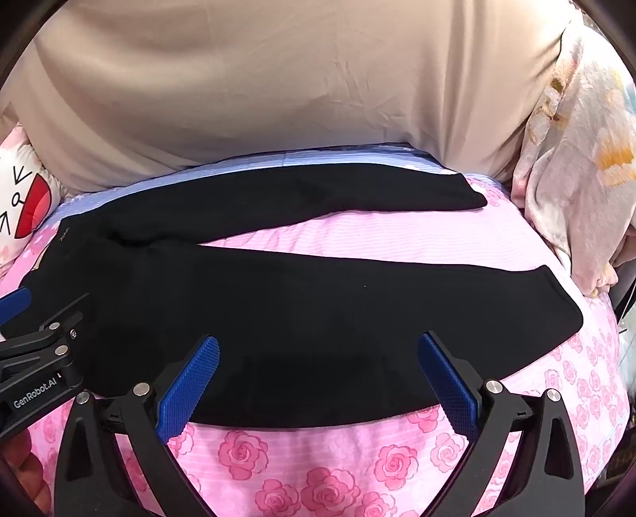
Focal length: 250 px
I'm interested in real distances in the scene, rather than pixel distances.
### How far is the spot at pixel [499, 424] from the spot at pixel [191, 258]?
Close to 0.288 m.

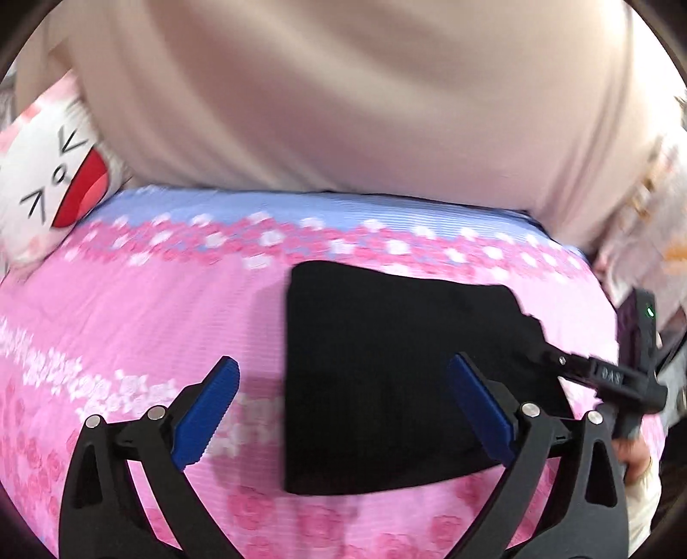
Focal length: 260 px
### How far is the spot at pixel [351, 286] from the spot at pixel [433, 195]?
Close to 0.276 m.

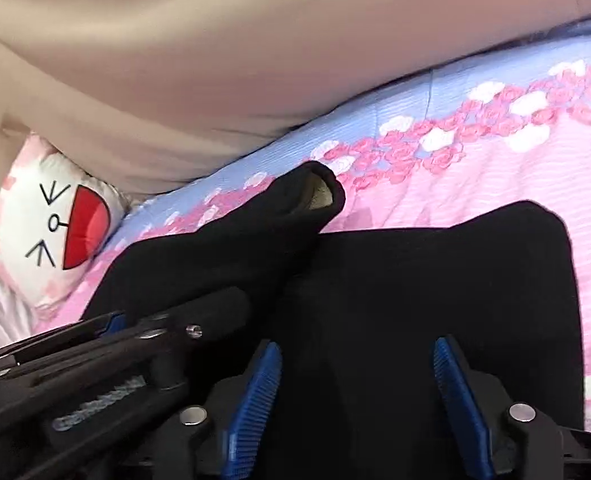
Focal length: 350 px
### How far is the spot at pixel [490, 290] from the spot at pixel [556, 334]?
Close to 0.035 m.

